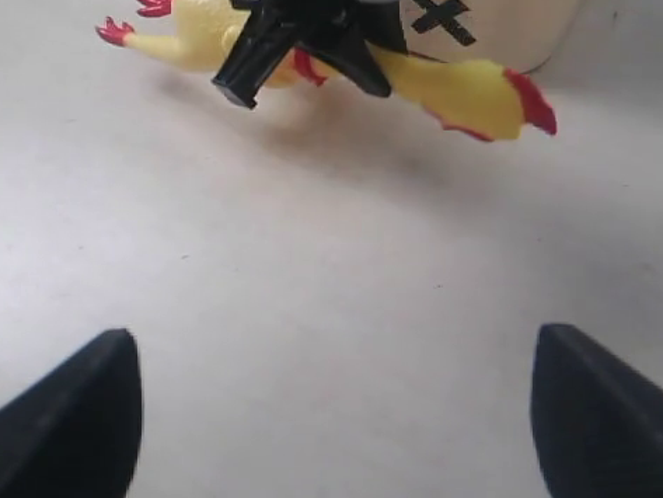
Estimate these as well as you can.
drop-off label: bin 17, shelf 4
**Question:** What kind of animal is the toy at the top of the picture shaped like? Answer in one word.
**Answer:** Chicken

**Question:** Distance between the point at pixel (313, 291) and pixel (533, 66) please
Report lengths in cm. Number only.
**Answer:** 25.6

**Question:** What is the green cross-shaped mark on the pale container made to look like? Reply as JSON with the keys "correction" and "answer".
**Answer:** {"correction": "The mark is black, not green.", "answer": "It looks like a letter X."}

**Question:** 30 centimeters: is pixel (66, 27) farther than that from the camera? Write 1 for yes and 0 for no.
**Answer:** 1

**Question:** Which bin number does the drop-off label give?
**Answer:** The label gives bin 17.

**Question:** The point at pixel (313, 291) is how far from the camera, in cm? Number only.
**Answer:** 46.3

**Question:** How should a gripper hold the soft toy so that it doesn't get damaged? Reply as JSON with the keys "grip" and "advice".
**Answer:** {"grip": "gentle", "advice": "Close the jaws around the body or neck with light pressure, and avoid pulling on the thin feet."}

